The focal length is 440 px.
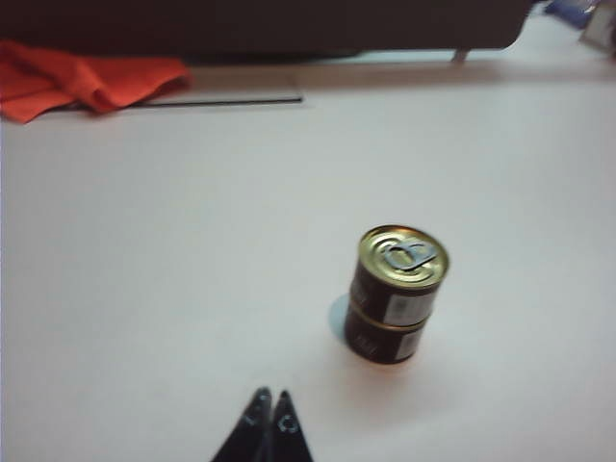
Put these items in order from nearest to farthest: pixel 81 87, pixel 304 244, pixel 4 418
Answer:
pixel 4 418
pixel 304 244
pixel 81 87

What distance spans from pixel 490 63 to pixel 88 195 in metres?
0.699

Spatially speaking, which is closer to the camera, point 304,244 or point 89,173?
point 304,244

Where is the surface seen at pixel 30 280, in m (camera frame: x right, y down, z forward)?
(-0.207, 0.035, 0.318)

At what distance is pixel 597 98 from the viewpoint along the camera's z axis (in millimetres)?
689

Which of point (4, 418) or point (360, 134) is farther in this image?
point (360, 134)

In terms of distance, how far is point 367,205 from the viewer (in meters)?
0.421

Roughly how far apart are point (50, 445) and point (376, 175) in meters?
0.356

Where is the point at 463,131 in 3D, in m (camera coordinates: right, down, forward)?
(0.189, -0.129, 0.562)

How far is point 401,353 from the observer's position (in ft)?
0.923

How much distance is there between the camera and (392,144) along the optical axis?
20.46 inches

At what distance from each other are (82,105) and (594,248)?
580mm

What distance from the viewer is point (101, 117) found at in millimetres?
517

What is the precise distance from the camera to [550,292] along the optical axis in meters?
0.348

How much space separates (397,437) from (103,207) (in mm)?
305

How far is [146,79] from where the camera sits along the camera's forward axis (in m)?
0.566

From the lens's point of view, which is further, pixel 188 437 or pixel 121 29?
pixel 121 29

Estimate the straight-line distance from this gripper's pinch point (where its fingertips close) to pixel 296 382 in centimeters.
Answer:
18.4

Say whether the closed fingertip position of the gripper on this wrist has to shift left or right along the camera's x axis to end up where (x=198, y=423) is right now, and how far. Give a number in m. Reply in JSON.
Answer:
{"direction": "left", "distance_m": 0.057}

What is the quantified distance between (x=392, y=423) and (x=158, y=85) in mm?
492

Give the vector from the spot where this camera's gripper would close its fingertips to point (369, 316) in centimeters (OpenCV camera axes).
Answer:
(4.1, 1.3, 16.7)

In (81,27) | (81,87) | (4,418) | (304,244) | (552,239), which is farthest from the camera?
(81,27)

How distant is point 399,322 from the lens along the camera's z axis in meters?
0.257

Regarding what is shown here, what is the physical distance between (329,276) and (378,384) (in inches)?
3.80

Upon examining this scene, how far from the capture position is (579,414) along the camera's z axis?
0.268 m

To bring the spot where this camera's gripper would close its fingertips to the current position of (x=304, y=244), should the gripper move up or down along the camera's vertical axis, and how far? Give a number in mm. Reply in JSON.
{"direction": "up", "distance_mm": 27}

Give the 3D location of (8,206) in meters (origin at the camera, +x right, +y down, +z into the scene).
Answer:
(-0.266, -0.022, 0.379)
